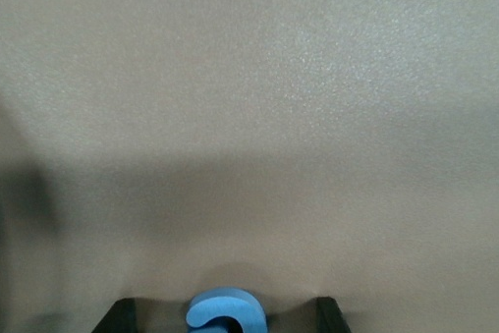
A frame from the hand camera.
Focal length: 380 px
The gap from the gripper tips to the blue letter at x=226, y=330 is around 0.021 meters.
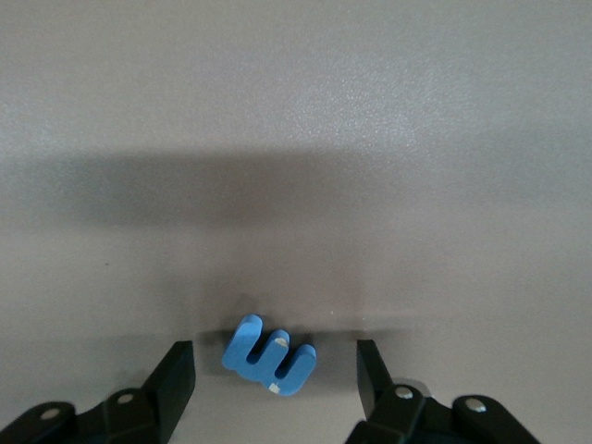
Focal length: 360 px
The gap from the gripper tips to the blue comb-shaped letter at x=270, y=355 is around 0.017 meters.
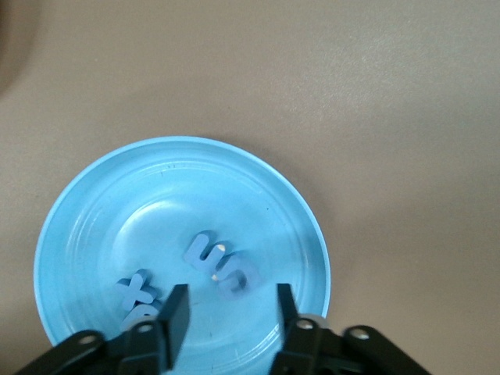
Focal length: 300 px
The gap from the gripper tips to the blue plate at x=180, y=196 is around 0.085 meters.
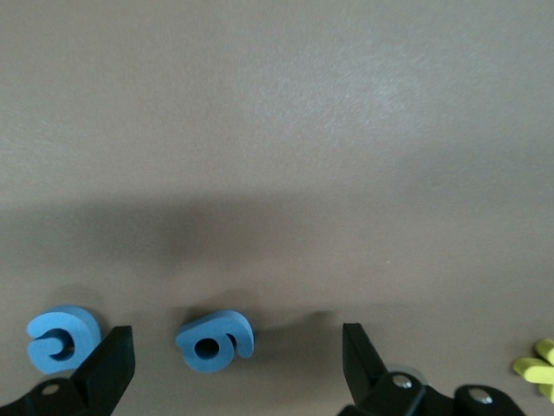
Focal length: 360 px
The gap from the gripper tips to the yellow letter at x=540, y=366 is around 0.136 meters.
